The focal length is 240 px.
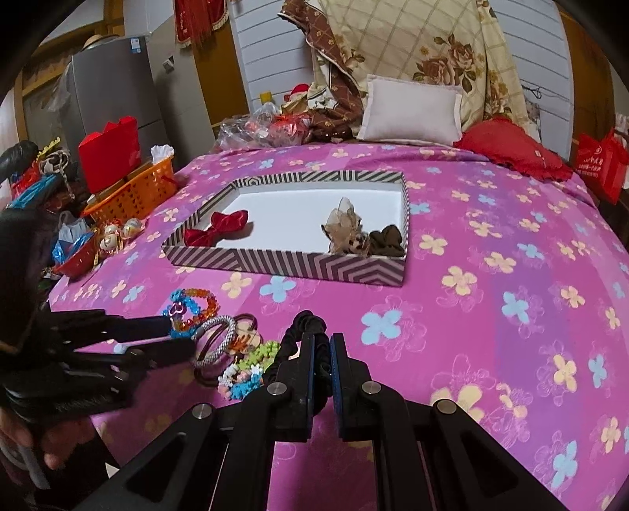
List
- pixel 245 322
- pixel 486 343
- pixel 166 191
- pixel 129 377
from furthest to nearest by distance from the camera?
pixel 166 191
pixel 245 322
pixel 486 343
pixel 129 377

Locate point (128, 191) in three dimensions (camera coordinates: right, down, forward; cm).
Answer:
(-49.6, -23.1, 46.4)

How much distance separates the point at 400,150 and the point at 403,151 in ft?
0.203

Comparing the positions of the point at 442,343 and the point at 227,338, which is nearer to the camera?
the point at 442,343

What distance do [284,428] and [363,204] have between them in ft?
1.123

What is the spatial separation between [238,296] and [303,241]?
109 mm

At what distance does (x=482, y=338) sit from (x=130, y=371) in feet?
0.842

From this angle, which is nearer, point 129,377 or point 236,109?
point 129,377

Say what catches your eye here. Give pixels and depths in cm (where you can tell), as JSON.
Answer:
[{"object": "black scrunchie", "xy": [307, 326]}, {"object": "red bow", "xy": [214, 228], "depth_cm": 33.6}, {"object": "striped box", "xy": [275, 267], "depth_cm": 25.7}, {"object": "red cushion", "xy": [511, 149]}, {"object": "beige bow", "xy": [346, 228]}, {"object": "grey woven bangle", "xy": [216, 340]}]

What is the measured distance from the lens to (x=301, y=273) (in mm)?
253

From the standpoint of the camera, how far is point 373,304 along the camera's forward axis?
0.719 ft

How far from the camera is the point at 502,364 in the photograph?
0.484 ft

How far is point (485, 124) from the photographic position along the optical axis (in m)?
0.567

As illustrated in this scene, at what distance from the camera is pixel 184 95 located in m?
1.135

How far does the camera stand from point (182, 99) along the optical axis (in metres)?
1.160

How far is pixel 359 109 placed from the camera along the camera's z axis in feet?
2.664

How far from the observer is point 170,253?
0.986 ft

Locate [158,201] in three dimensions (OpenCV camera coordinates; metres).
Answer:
(-0.465, -0.229, 0.578)
